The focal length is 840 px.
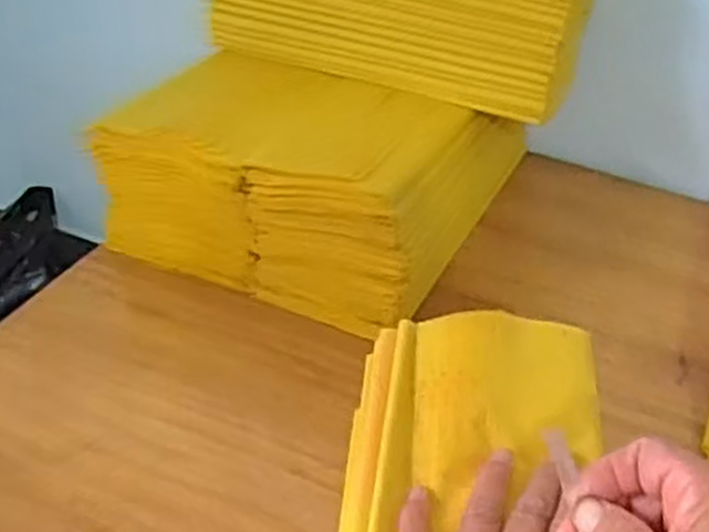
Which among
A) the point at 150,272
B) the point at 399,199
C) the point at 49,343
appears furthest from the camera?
the point at 150,272

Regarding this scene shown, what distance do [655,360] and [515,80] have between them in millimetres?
246

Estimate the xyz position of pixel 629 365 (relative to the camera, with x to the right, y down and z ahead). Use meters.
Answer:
(0.208, 0.075, 0.627)

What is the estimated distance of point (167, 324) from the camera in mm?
655

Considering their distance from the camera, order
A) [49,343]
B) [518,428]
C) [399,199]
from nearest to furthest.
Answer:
[518,428]
[399,199]
[49,343]

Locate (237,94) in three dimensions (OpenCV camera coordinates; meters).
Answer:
(-0.100, -0.147, 0.722)

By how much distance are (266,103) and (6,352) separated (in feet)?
0.904

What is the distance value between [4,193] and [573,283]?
38.24 inches

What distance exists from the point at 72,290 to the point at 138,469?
0.622 feet

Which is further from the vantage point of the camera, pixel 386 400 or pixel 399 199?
pixel 399 199

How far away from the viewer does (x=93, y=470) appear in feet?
1.819

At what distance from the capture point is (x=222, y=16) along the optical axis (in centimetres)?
75.7

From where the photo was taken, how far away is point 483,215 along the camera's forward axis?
75.2 centimetres

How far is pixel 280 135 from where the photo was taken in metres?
0.664

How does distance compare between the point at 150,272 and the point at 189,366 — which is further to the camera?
the point at 150,272

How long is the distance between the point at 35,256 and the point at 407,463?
924 millimetres

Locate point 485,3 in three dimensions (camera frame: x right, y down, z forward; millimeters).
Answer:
(106, -214, 667)

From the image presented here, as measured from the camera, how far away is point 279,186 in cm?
59.5

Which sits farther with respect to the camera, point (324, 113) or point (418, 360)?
point (324, 113)

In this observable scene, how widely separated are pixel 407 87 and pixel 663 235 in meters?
0.267

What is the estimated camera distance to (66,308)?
66.4 centimetres

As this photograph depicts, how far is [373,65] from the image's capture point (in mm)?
733

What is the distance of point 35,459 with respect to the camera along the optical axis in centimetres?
56.2
